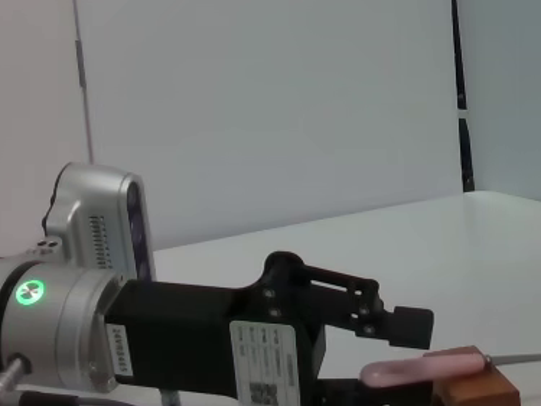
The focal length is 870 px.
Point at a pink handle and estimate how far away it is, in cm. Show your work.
Location: (396, 373)
Edges: (359, 378), (485, 362)
Size in pixels = √((485 - 359)² + (378 - 362)²) = 127 px
True size ≈ 5.9 cm
Distance = focal length × true size / size in pixels = 870 × 5.9 / 127 = 40.4 cm
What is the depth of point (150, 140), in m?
0.86
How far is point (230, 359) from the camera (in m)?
0.38
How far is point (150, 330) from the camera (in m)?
0.38
